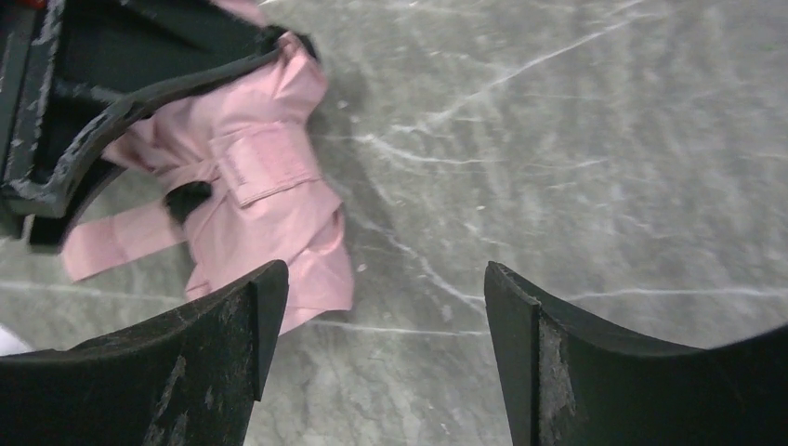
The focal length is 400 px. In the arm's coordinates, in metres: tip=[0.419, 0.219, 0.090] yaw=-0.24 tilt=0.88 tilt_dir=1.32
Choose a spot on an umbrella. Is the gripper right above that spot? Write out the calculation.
Umbrella: pixel (269, 186)
Spot straight below the gripper: (391, 255)
Offset right in the picture: about -0.049 m
Offset up in the picture: about 0.033 m
Picture right, in the arm's axes = (cos(yaw), sin(yaw)) = (cos(-0.24), sin(-0.24)) = (0.971, -0.238)
Picture up, in the arm's axes = (-sin(yaw), cos(yaw)) = (0.238, 0.971)
Move = offset right * picture right + offset up * picture up = -0.049 * (0.971, -0.238) + 0.033 * (0.238, 0.971) = (-0.040, 0.044) m
Target = tip + move = (0.419, 0.219) + (-0.040, 0.044) = (0.379, 0.263) m
Distance to move = sqrt((-0.040)^2 + 0.044^2) = 0.059 m
Lined up (within 0.02 m)? 0.059 >= 0.02, so no
